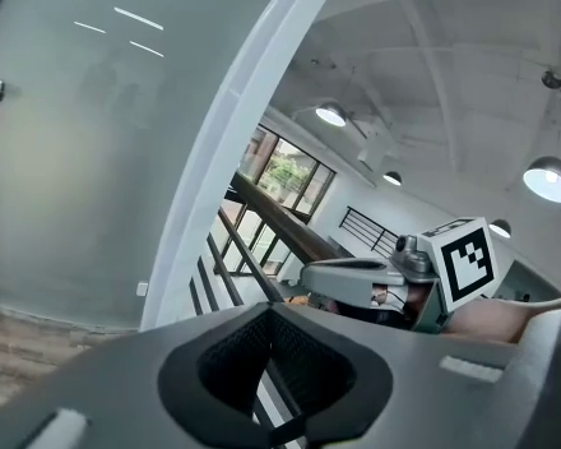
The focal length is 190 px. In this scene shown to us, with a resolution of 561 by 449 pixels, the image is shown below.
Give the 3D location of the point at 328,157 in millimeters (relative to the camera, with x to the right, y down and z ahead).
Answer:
(1342, -1849, 5088)

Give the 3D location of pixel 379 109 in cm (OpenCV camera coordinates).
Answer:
(212.6, -240.7, 343.7)

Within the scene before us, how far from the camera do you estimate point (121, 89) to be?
389 millimetres

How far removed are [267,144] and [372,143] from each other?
2.39m

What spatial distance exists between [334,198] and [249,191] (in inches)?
223.49

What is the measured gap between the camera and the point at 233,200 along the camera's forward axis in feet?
15.26

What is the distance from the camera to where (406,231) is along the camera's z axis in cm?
510.9

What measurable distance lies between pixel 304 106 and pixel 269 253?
13.393 feet

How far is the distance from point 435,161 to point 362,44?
3617 mm

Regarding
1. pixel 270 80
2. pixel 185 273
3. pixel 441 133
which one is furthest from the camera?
pixel 441 133

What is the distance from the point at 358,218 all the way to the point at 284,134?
3.70m

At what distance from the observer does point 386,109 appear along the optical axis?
3.31 meters

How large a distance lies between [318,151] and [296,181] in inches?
40.63

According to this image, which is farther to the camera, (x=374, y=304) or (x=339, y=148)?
(x=339, y=148)

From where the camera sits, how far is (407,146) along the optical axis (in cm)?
417.9

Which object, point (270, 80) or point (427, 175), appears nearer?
point (270, 80)

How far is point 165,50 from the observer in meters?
0.39

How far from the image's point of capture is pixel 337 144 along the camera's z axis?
15.105ft

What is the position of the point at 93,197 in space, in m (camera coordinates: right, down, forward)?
(-0.641, -0.083, 0.495)

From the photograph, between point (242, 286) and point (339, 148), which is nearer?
point (339, 148)

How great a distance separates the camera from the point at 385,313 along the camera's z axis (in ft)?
0.63

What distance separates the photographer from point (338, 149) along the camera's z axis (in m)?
4.70

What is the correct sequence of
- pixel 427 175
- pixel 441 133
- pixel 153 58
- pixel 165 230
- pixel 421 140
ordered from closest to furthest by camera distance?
pixel 153 58 < pixel 165 230 < pixel 441 133 < pixel 421 140 < pixel 427 175
